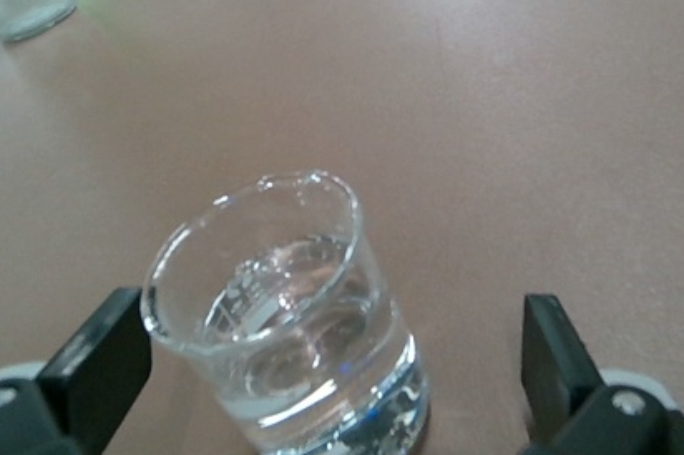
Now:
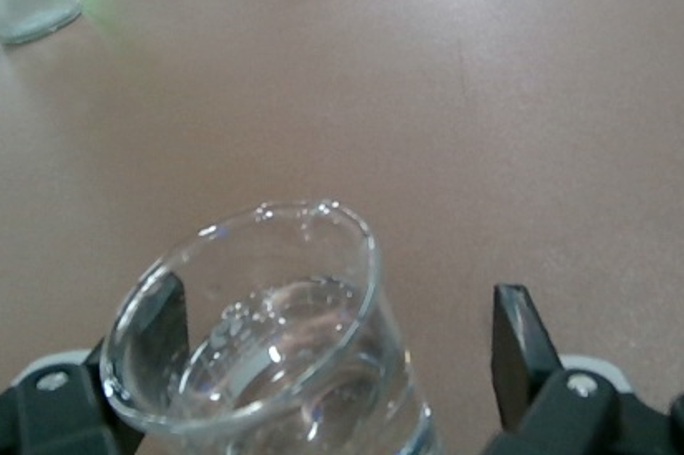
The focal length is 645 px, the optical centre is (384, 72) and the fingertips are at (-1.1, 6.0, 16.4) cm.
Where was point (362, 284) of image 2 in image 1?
[349, 237]
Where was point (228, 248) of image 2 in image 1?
[237, 215]
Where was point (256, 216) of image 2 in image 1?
[259, 187]
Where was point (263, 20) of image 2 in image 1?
[252, 7]
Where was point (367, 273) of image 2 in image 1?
[352, 227]
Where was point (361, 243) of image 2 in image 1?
[346, 203]
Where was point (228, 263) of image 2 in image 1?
[238, 227]
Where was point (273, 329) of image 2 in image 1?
[279, 282]
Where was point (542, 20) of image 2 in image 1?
out of view
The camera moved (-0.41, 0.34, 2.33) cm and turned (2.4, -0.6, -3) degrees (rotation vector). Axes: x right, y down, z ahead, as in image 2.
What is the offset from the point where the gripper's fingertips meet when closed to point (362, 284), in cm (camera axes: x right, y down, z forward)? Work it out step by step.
Same point in image 1: (349, 237)
Lens distortion: small, but the point shifts too little to triangulate reliably
Depth by eye ≈ 16.5 cm
Right of the camera = (x − centre x) × depth ÷ focal length = (362 − 384) × 16.5 ÷ 645 = -0.6 cm
Down from the camera = (y − centre y) × depth ÷ focal length = (284 − 72) × 16.5 ÷ 645 = 5.4 cm
From the fingertips = (right, down, depth) − fingertips = (-0.6, 5.4, 16.5) − (-1.1, 6.0, 16.4) = (0.5, -0.6, 0.1) cm
Between the fingers? yes
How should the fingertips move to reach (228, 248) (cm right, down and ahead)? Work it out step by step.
Same point in image 1: (237, 215)
Lens distortion: small, but the point shifts too little to triangulate reliably
Depth by eye ≈ 15.5 cm
Right of the camera = (x − centre x) × depth ÷ focal length = (228 − 384) × 15.5 ÷ 645 = -3.7 cm
Down from the camera = (y − centre y) × depth ÷ focal length = (248 − 72) × 15.5 ÷ 645 = 4.2 cm
From the fingertips = (right, down, depth) − fingertips = (-3.7, 4.2, 15.5) − (-1.1, 6.0, 16.4) = (-2.6, -1.8, -0.9) cm
Between the fingers? no
